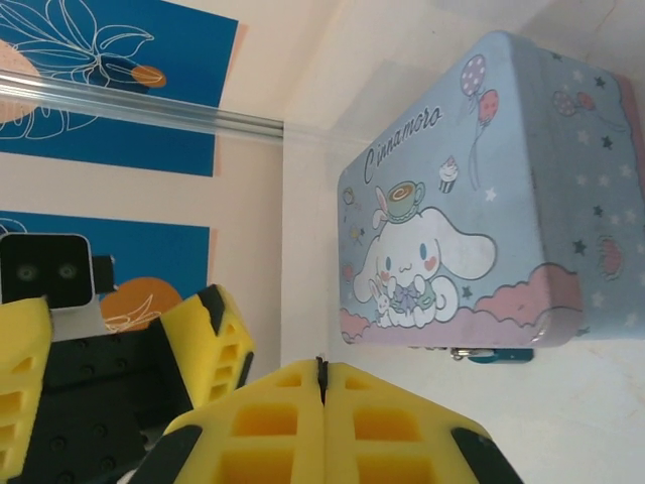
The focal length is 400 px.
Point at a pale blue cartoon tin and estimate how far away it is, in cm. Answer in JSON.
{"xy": [484, 202], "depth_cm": 16.0}
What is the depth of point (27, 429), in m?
0.13
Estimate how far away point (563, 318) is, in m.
0.13
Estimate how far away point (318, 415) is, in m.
0.07
